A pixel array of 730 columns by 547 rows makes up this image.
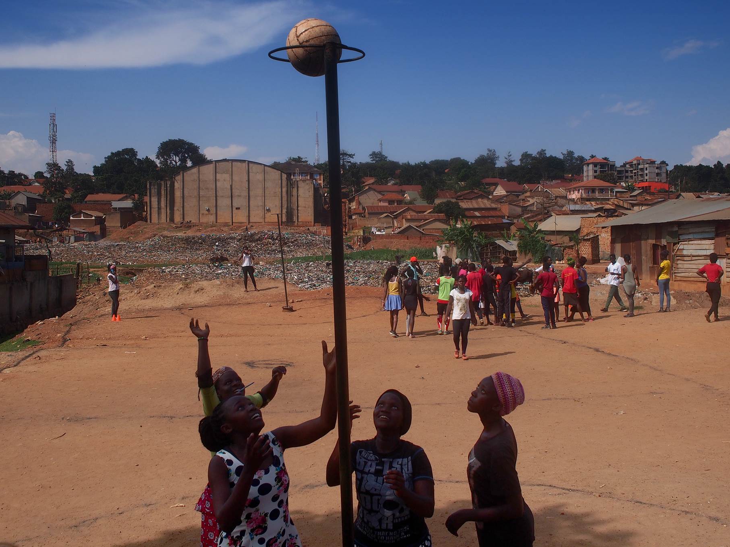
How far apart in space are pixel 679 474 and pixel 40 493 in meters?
6.22

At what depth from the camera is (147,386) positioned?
10110 millimetres

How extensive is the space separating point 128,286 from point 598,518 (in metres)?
23.9

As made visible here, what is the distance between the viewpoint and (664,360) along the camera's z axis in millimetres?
10706

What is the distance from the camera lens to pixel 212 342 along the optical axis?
48.5ft

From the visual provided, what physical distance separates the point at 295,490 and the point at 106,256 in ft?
146

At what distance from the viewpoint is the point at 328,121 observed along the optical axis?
289cm

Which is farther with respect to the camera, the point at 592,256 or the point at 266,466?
the point at 592,256

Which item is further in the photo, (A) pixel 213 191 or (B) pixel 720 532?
(A) pixel 213 191

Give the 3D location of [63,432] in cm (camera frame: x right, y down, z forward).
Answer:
(-391, 207, 782)

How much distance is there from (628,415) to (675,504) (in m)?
2.81

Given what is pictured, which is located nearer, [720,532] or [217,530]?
[217,530]

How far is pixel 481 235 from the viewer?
32.7m

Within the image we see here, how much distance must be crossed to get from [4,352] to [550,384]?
12.0 m

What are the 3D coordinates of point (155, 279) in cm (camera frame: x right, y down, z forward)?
(-960, 28, 2763)

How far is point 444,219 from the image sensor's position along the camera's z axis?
61.0m

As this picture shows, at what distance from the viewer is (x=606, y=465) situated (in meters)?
6.05

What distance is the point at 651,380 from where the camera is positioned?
9466 mm

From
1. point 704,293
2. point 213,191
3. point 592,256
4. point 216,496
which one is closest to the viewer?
point 216,496

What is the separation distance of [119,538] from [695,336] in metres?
11.3

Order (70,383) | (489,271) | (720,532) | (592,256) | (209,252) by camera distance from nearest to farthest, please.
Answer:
1. (720,532)
2. (70,383)
3. (489,271)
4. (592,256)
5. (209,252)

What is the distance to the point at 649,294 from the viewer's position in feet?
64.4

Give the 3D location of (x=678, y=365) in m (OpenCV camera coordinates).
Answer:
(5.31, 1.57, 10.29)
